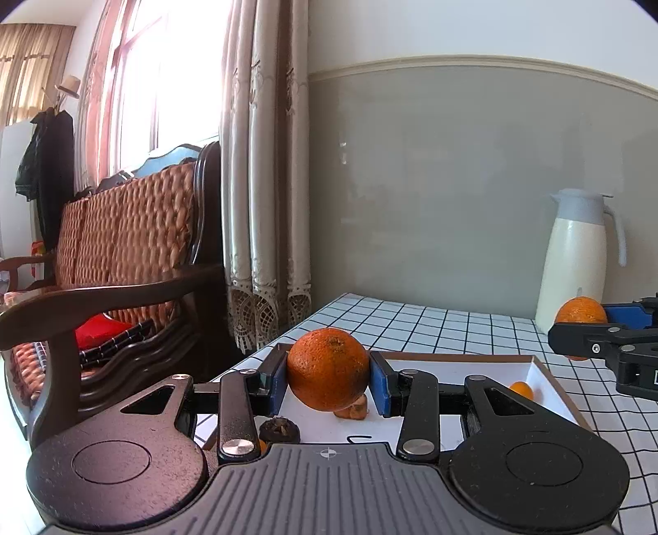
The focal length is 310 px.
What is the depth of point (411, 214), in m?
0.638
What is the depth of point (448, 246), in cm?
61.5
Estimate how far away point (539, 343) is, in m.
0.438
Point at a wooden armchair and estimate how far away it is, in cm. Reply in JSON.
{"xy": [138, 253], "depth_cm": 82.7}
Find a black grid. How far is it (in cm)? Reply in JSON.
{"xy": [385, 326], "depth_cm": 54.4}
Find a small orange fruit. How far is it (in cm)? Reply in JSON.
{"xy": [327, 363], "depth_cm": 12.7}
